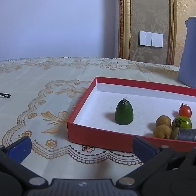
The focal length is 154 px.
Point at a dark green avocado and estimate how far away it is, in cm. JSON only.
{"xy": [124, 114], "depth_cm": 23.3}
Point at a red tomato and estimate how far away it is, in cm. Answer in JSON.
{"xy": [185, 111], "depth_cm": 23.6}
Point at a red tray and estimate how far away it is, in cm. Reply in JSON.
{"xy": [107, 138], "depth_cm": 18.4}
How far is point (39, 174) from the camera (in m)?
0.16
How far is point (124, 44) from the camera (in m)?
0.84
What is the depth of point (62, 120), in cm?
25.5
